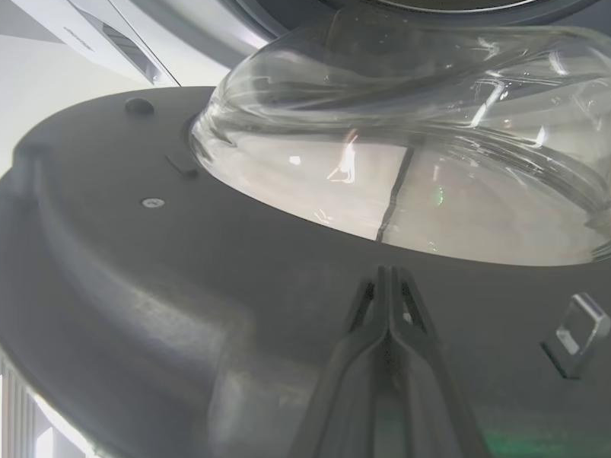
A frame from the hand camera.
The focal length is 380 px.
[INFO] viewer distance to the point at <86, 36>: 32.3cm
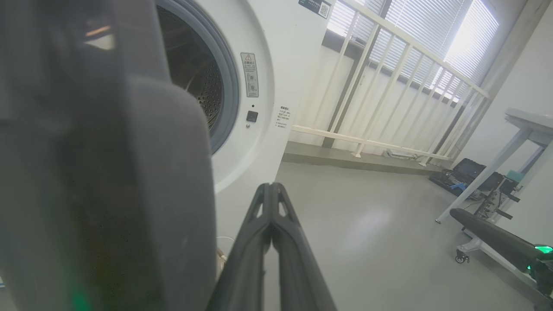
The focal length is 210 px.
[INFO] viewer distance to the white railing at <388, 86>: 163.1cm
